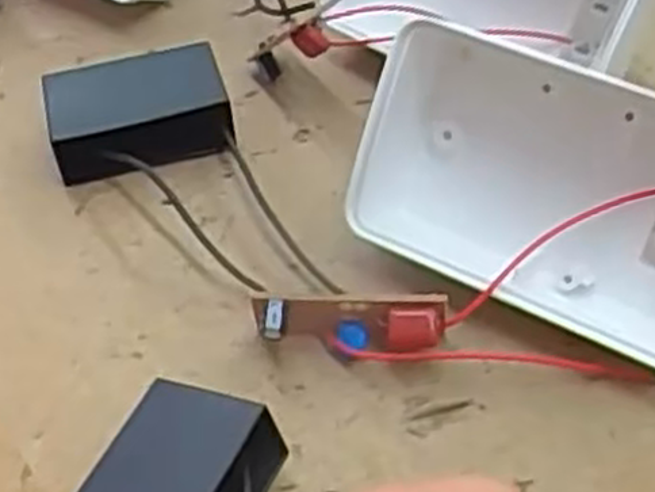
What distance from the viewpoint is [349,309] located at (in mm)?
237

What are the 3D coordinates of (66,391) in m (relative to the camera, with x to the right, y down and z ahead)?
(-0.061, 0.034, 0.241)

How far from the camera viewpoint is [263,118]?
0.981 feet

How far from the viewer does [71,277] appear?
262 millimetres

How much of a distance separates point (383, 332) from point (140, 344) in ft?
0.19

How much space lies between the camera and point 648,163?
0.24 m

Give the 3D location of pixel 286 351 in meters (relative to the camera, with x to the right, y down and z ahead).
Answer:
(-0.010, 0.025, 0.243)

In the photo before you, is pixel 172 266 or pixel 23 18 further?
pixel 23 18

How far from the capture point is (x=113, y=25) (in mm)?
333

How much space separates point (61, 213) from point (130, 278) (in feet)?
0.11

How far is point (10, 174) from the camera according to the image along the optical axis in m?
0.29

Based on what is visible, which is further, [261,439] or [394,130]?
[394,130]

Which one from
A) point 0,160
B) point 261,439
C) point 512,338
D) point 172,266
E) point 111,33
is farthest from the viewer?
point 111,33

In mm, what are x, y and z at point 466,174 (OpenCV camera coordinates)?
(35, -18, 259)

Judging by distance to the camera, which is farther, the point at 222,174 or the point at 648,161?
the point at 222,174

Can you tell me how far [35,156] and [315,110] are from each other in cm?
8.1

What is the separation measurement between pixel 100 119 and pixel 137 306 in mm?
56

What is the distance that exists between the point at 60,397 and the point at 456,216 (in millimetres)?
107

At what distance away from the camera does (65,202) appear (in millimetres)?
281

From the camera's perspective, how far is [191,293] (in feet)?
0.84

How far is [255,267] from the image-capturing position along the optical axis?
0.26m

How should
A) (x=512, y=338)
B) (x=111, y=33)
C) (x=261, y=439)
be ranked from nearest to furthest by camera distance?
(x=261, y=439) → (x=512, y=338) → (x=111, y=33)

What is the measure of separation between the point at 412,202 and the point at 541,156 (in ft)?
0.11
